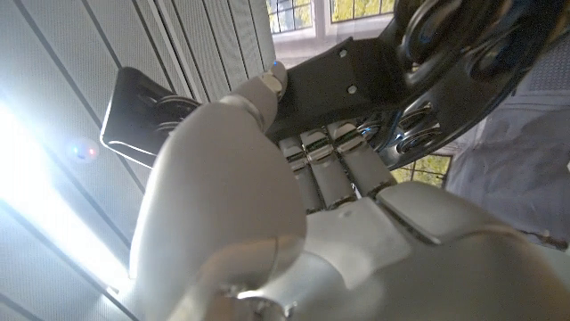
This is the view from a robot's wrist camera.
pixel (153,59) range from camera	44.1in.
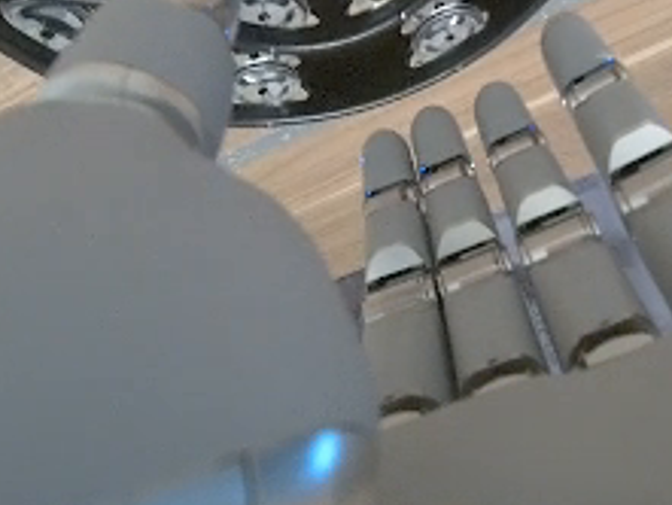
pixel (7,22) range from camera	8.9in.
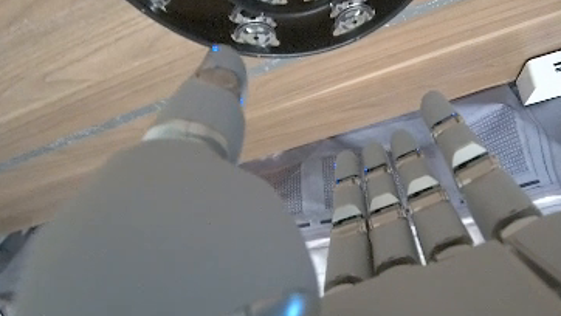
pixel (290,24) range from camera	12.5in.
